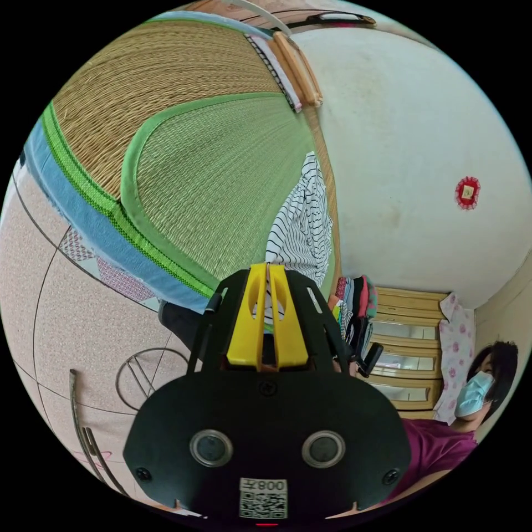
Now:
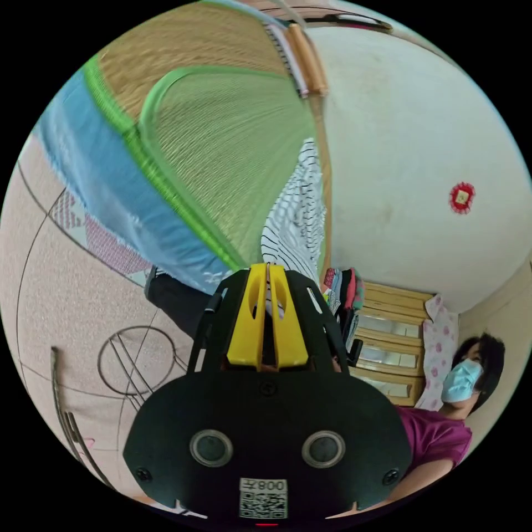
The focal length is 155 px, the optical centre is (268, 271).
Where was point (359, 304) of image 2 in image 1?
[373, 311]
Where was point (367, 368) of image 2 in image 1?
[385, 375]
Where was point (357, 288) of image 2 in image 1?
[369, 295]
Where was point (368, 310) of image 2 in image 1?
[383, 316]
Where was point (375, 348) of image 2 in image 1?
[392, 354]
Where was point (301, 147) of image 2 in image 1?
[303, 161]
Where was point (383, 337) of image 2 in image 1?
[400, 342]
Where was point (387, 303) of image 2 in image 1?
[401, 307]
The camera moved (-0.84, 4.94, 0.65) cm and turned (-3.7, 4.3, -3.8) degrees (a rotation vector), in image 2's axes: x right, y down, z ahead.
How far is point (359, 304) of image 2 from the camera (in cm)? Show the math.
Same point in image 1: (373, 311)
Lens distortion: too large to triangulate
Depth by eye ≈ 156.3 cm
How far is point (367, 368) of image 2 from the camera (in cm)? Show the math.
Same point in image 1: (385, 375)
Lens distortion: too large to triangulate
Depth by eye ≈ 158.3 cm
